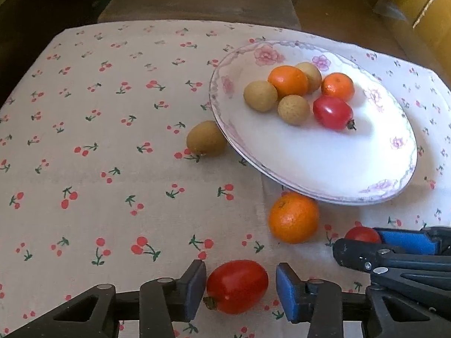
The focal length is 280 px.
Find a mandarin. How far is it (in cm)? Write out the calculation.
Pixel: (292, 220)
Edges: (271, 209), (317, 228)
Span in the image = sqrt((317 - 271)**2 + (228 - 209)**2) = 50 px
Physical span ~ 3.2 cm
Distance = focal length * physical span / span in the image = 280 * 3.2 / 50 = 17.9 cm
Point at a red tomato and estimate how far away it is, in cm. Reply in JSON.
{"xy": [236, 284], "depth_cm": 13.7}
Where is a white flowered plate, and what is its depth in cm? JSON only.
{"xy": [363, 167], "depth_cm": 22.0}
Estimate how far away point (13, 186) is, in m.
0.159
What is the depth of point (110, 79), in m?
0.226
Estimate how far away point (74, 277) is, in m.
0.148
